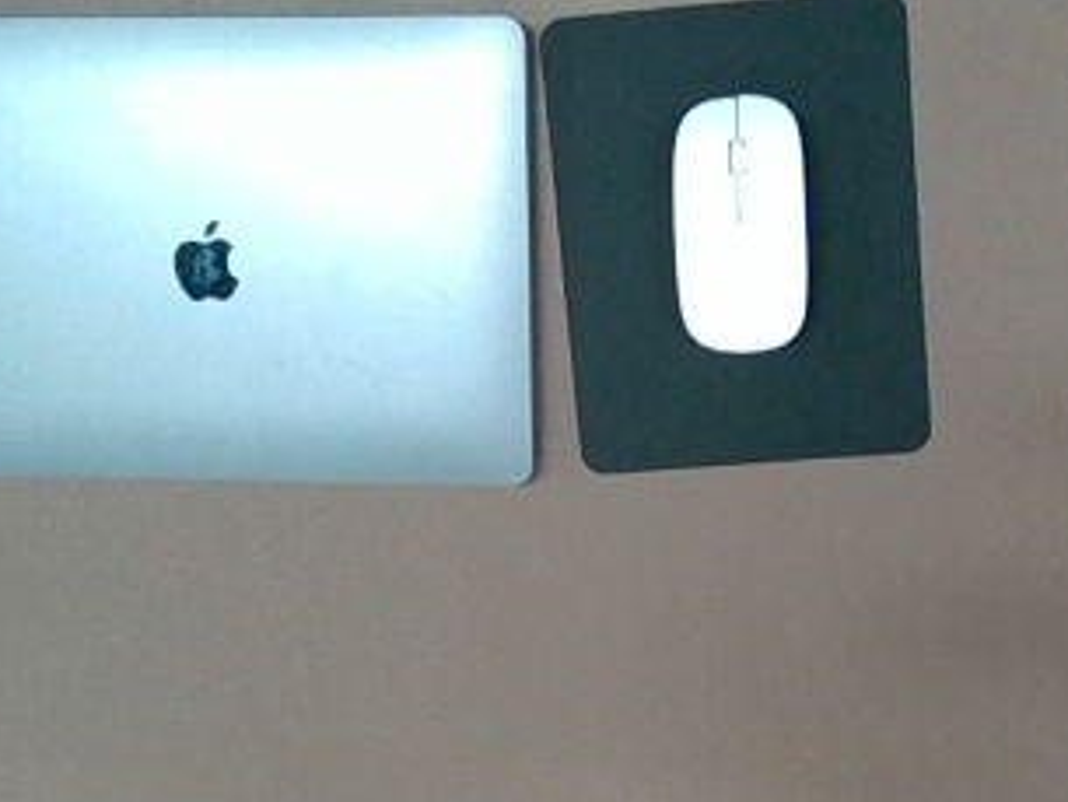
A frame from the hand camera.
### If the camera photo were rotated 360 degrees, which side of the white mouse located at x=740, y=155 would the silver laptop appear on: right or left?
left

### If you trim the photo inward from its left edge, which gets cut off first, the white mouse or the silver laptop?
the silver laptop

### Which of the silver laptop or the white mouse would be the wrong answer to 'which is bigger in real life?'
the white mouse

### Would the silver laptop fit inside a box that only just holds the white mouse?
no

